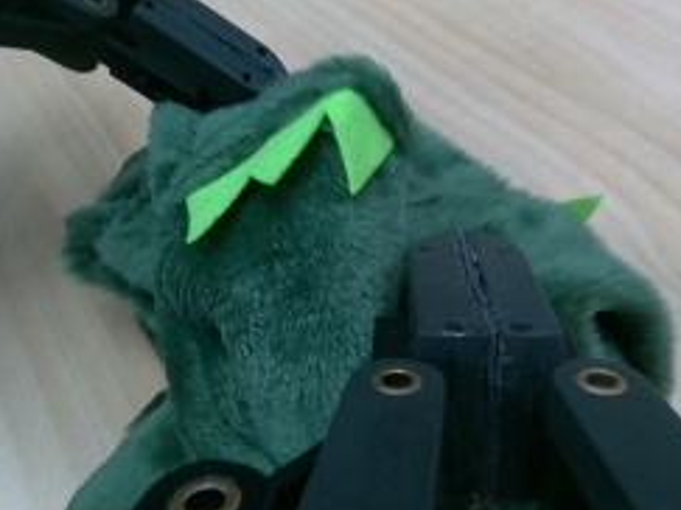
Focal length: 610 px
Locate the plush with one point.

[264, 287]

